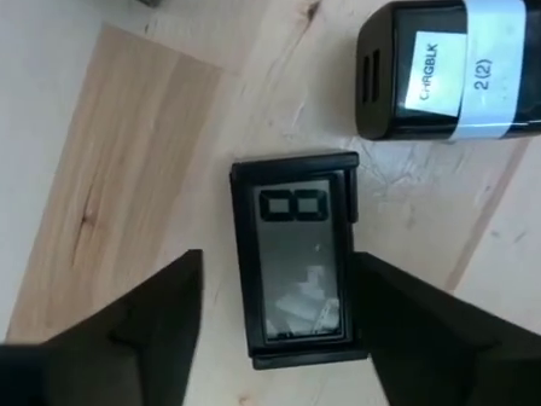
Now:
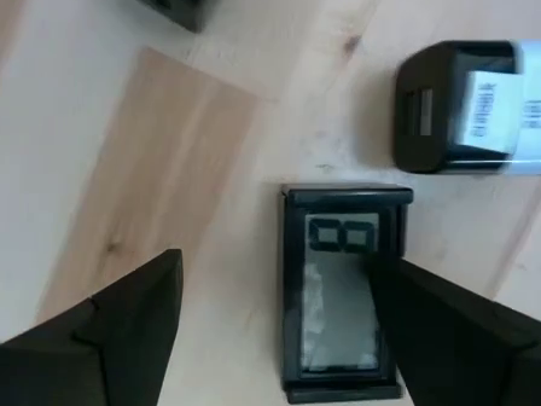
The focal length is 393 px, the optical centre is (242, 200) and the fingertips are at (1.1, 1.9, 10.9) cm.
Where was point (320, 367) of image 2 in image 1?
[284, 334]
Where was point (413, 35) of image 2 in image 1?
out of view
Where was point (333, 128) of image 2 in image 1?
[297, 97]
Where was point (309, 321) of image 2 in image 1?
[269, 289]
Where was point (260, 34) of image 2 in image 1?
[218, 4]
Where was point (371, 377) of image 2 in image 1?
[334, 340]
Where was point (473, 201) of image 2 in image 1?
[442, 166]
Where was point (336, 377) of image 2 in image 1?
[300, 342]
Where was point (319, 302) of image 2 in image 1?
[276, 271]
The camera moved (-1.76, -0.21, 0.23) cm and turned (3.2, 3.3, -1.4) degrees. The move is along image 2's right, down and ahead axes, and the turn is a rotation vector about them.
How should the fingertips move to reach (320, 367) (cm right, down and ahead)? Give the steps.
In image 1: (284, 334)
Lens distortion: small
With the camera's turn undone = (284, 334) rotated by (-3.2, -3.3, 1.4) degrees = (258, 359)
Shift in x = 258 - 320 = -62 px
Pixels from centre = 258 - 242 = 16 px
Depth = (focal length * move right - pixels from centre * move ahead) / shift = (393 * (-1.76) - 16 * 0.23) / (-62) = (-691.68 - 3.68) / (-62) = -695.36 / (-62) = 11.2 cm
Right of the camera = (x - centre x) * depth / focal length = (320 - 242) * 11.2 / 393 = 2.2 cm
Down from the camera = (y - centre y) * depth / focal length = (367 - 200) * 11.2 / 393 = 4.8 cm
From the fingertips = (right, down, depth) - fingertips = (2.2, 4.8, 11.2) - (1.1, 1.9, 10.9) = (1.1, 2.9, 0.3) cm
Between the fingers? no
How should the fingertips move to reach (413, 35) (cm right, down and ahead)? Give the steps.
In image 1: out of view, so can't triangulate
Depth by eye: about 11.6 cm
Right of the camera = (x - centre x) * depth / focal length = (413 - 242) * 11.6 / 393 = 5.0 cm
Down from the camera = (y - centre y) * depth / focal length = (35 - 200) * 11.6 / 393 = -4.9 cm
From the fingertips = (right, down, depth) - fingertips = (5.0, -4.9, 11.6) - (1.1, 1.9, 10.9) = (3.9, -6.8, 0.7) cm
Between the fingers? no
